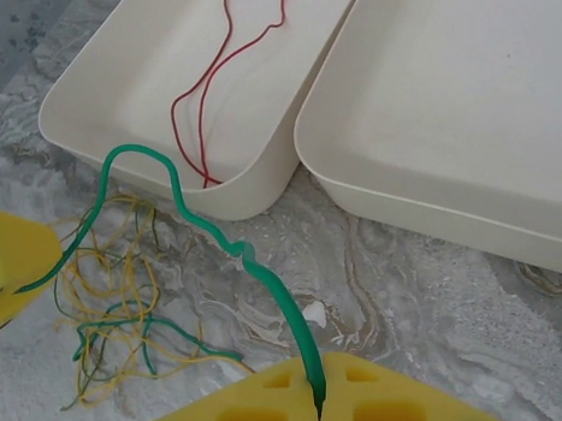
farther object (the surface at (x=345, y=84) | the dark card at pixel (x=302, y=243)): Dark card not visible
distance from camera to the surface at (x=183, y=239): 43 centimetres
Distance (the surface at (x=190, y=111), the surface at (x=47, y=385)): 29 centimetres
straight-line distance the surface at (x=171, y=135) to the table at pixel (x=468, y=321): 34 centimetres
